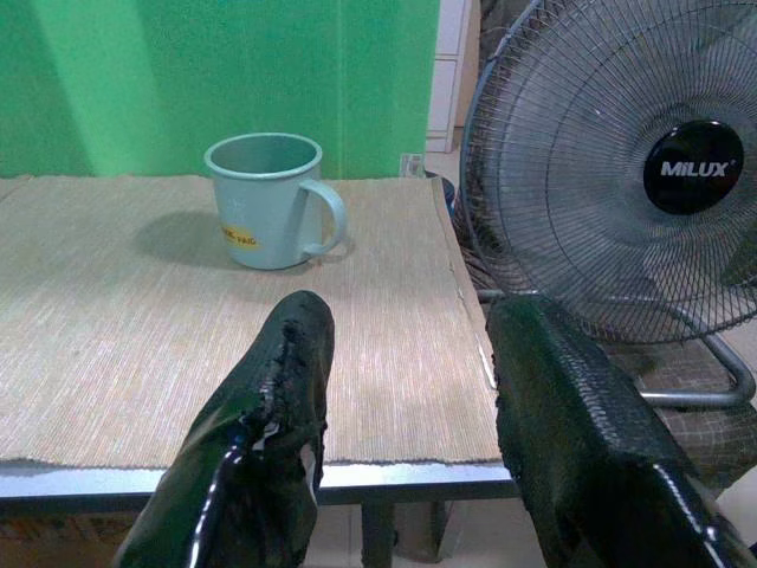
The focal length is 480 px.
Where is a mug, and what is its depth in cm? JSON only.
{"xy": [272, 192], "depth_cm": 31.4}
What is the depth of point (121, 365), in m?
0.27
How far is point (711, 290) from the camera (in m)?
0.56
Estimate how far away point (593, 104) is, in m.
0.47
